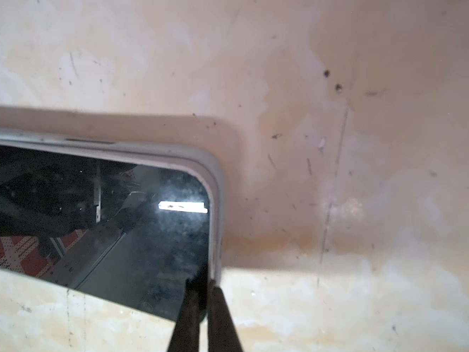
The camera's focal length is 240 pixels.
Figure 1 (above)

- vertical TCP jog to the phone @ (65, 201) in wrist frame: 3.2 cm up
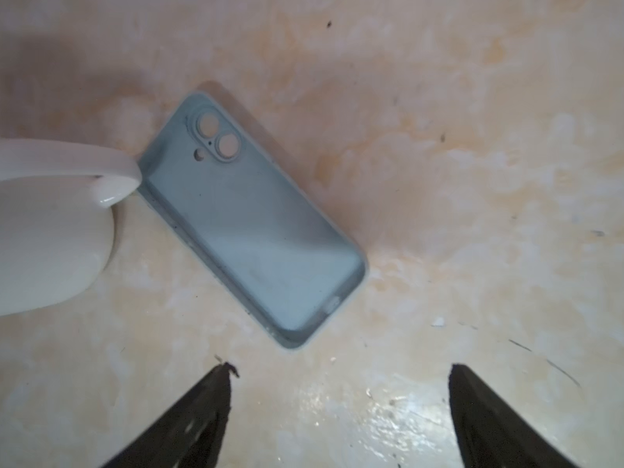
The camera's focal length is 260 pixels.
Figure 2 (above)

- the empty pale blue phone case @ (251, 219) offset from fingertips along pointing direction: 9.0 cm
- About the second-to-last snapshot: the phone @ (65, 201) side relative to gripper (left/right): Left
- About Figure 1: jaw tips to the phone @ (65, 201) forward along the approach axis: 2.4 cm
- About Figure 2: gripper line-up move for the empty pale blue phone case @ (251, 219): 5.4 cm left, then 2.0 cm up
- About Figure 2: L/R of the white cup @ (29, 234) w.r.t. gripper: Left
